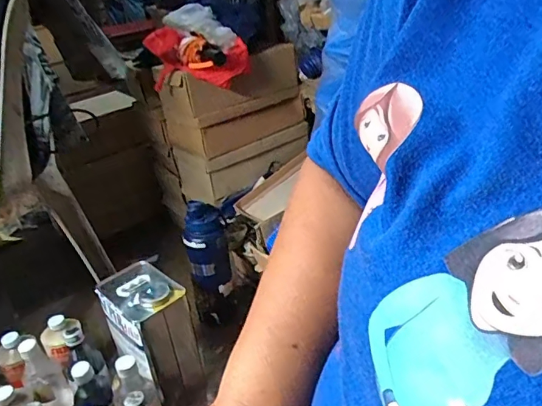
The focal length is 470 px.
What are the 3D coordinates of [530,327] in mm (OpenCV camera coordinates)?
(72, 35, 132)

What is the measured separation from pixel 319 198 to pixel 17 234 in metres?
1.408

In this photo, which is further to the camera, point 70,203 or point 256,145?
point 256,145

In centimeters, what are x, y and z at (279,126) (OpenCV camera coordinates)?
(2.3, -19.7, 122.6)

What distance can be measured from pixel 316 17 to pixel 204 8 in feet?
0.867

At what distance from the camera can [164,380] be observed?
0.899m

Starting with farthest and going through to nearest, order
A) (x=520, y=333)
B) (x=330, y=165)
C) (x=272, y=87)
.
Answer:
(x=272, y=87) > (x=330, y=165) > (x=520, y=333)

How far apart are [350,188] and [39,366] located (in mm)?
791

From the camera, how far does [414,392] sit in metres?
0.148

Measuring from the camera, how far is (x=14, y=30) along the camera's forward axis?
2.661 ft

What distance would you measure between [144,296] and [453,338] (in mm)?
733

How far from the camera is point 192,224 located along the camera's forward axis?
0.950 meters

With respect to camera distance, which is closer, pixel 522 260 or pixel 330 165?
pixel 522 260

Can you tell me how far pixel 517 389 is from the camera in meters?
0.128

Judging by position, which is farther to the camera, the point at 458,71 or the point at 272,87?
the point at 272,87

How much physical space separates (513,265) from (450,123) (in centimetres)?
6.0

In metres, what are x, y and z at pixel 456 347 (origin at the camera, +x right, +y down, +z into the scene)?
(0.055, 0.043, 0.141)

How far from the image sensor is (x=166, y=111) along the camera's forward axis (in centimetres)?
109.6

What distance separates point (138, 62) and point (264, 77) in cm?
29.8

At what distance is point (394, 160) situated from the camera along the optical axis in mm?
182

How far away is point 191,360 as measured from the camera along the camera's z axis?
1.039 m

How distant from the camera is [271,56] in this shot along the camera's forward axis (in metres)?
1.159

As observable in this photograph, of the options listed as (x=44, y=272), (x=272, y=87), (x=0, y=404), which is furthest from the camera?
(x=44, y=272)
